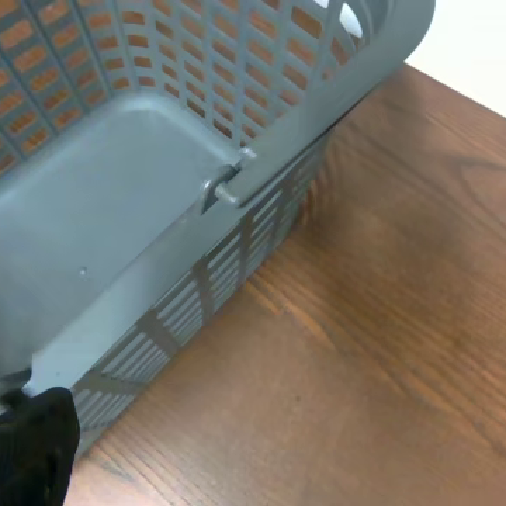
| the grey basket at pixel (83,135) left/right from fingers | left: 21.0 centimeters |
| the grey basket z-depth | 45.0 centimeters |
